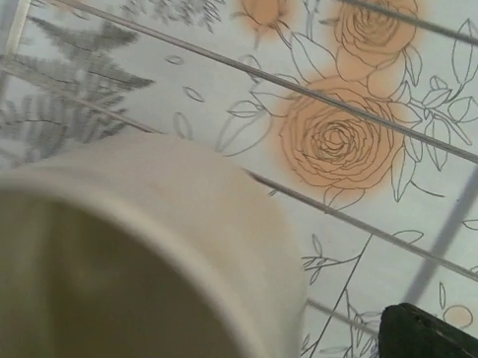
- the dish rack at (65,114) height off gripper centerline, wrist view: up: 18 mm
- side shift to align with the dish rack at (65,114): left: 50 mm
- the pale whitish cup at (120,248) lateral offset: left: 25 mm
- the dish rack at (65,114) depth: 181 mm
